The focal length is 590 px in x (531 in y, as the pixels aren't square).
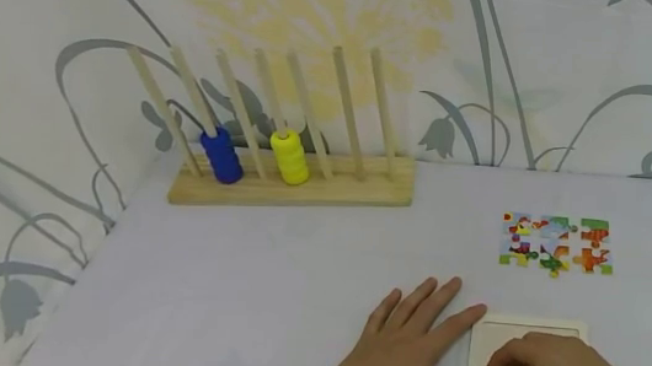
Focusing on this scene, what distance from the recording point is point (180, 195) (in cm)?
72.7

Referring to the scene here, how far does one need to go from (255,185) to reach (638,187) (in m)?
0.437

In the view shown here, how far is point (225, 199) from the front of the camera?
721mm

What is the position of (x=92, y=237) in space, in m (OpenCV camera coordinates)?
(-0.221, 0.054, 0.694)

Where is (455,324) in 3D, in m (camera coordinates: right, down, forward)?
(0.118, 0.145, 0.562)

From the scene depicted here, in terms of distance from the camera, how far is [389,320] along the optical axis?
0.573m

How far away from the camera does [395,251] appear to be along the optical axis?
64.3 centimetres

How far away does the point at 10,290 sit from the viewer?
598 millimetres

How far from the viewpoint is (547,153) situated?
25.17 inches

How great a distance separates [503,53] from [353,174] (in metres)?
0.241

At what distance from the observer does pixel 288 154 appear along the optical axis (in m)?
0.662

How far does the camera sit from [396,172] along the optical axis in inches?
26.85

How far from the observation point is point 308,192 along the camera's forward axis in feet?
2.303

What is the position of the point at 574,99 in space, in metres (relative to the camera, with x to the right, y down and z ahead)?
(0.242, -0.088, 0.551)
